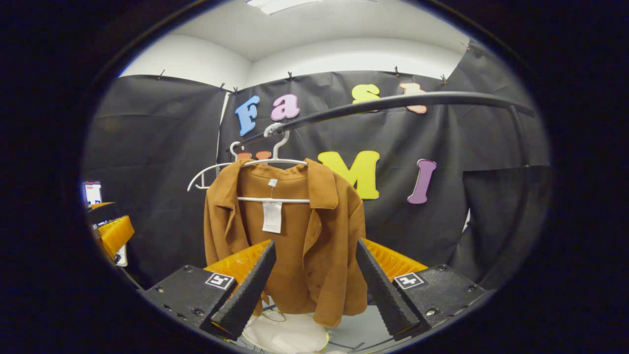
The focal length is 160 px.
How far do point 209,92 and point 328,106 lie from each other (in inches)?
40.86

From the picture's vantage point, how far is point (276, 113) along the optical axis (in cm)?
101.4

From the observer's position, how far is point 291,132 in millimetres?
966

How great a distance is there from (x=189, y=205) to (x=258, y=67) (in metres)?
2.151

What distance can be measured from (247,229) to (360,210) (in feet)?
0.940

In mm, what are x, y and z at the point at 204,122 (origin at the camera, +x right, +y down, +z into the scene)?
(-887, -526, 924)

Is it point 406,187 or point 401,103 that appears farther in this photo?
point 406,187

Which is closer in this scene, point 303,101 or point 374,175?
point 374,175

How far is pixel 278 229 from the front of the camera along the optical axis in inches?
13.51

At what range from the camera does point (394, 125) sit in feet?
2.691

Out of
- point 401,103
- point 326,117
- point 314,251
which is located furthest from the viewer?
point 314,251

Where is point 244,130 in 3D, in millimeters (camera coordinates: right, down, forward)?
(-554, -439, 1066)

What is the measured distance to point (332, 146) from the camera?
90.2 cm

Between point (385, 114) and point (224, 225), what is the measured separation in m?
1.029

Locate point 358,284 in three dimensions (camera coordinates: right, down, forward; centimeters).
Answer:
(12.3, 33.8, 34.4)

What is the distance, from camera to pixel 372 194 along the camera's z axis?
2.757 feet

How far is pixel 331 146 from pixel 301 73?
86.4 cm

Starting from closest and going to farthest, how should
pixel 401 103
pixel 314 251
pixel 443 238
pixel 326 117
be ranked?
1. pixel 401 103
2. pixel 326 117
3. pixel 314 251
4. pixel 443 238

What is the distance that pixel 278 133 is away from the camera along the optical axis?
1.103 feet

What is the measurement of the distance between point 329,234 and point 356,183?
57.0 centimetres

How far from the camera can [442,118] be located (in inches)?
27.94

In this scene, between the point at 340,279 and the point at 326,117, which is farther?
the point at 340,279

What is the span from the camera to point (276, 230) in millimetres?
344
